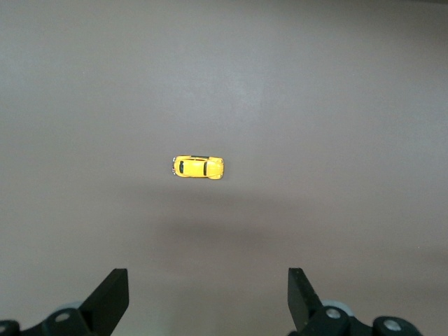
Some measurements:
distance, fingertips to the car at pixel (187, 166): 41cm
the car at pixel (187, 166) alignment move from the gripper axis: left: 7cm; up: 4cm
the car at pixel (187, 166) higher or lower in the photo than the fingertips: higher
